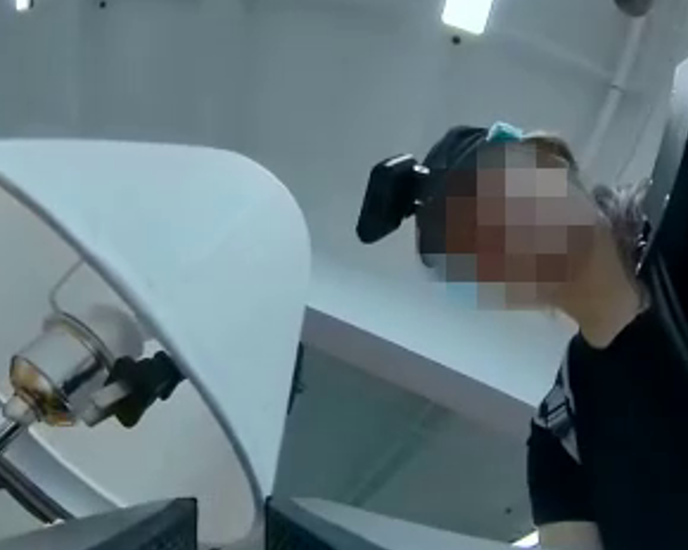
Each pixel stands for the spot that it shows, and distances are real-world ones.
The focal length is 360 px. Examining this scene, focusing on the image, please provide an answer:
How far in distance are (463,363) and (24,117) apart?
435.3cm

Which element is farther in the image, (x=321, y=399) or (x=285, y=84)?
(x=321, y=399)

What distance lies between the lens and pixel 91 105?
2.775 meters

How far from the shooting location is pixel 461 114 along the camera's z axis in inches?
89.88

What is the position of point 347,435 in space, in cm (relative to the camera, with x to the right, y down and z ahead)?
(7.9, 152.2, 325.4)

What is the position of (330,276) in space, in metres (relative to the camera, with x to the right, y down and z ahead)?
(-0.084, 0.006, 2.385)

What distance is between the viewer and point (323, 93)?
2429 mm

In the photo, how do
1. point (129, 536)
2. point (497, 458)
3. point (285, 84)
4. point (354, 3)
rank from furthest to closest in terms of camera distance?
point (497, 458)
point (285, 84)
point (354, 3)
point (129, 536)

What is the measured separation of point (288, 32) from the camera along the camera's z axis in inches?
89.64

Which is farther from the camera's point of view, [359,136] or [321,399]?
[321,399]

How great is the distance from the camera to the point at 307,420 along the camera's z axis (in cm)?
332.2

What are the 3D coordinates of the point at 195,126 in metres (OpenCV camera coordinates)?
(-1.167, -1.269, 2.724)

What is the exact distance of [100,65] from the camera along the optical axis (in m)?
2.585

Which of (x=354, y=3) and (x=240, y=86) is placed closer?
(x=354, y=3)

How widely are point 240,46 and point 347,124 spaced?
0.982m

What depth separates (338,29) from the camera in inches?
87.15

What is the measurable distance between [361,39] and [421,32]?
37.5 cm

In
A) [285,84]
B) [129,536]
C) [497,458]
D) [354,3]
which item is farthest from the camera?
[497,458]

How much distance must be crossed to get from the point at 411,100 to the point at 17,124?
370.3 cm

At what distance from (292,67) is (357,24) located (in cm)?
52.1

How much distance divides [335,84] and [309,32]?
0.399 meters

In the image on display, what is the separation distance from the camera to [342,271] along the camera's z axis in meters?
2.458

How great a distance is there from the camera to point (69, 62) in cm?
248.6
